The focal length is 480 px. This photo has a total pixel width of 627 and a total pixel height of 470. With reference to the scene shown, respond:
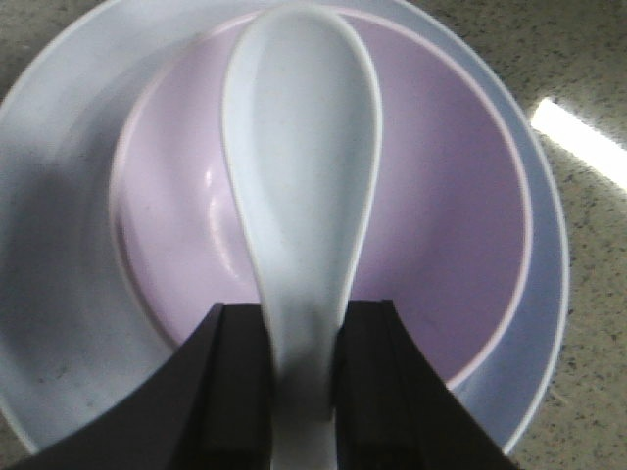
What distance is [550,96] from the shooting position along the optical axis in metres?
0.26

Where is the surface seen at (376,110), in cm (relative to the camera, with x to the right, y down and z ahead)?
(1.8, -2.5, 11.5)

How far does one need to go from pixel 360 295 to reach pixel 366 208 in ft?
0.31

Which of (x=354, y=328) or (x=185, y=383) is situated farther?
(x=354, y=328)

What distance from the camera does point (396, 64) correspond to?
17.2cm

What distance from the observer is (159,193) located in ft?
0.58

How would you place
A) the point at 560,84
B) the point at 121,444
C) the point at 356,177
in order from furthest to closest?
the point at 560,84
the point at 356,177
the point at 121,444

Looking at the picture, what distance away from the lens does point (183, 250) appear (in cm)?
18.5

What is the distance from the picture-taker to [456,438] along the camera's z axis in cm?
7.2

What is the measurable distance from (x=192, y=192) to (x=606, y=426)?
0.22 m

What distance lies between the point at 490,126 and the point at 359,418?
0.401ft

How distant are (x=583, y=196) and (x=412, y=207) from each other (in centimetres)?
11.6

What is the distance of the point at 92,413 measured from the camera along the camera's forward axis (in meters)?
0.18

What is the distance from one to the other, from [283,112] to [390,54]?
0.224 feet

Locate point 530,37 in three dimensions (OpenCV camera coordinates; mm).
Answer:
(125, -97, 267)

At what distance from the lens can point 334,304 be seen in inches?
4.27

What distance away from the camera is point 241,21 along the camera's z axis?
0.539 feet

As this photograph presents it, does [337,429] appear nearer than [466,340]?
Yes

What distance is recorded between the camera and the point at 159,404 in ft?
0.24

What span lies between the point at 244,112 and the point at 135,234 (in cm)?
6.9

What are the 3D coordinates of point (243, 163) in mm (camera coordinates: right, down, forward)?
(-14, -12, 116)

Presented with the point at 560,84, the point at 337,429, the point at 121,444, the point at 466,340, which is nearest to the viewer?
the point at 121,444

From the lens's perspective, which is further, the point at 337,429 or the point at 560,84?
the point at 560,84
